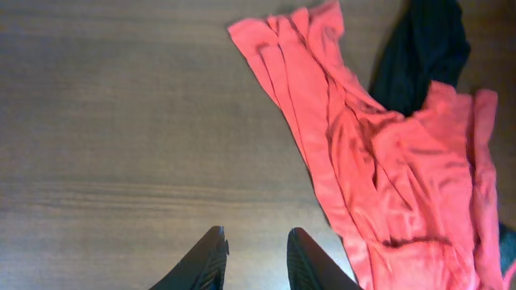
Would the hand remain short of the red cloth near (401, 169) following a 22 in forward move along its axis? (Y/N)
N
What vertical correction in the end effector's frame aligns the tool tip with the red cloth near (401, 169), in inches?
down 5.3 in
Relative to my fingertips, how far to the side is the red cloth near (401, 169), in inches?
right 8.9 in
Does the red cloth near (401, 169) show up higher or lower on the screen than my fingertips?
higher
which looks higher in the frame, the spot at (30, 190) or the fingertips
the spot at (30, 190)
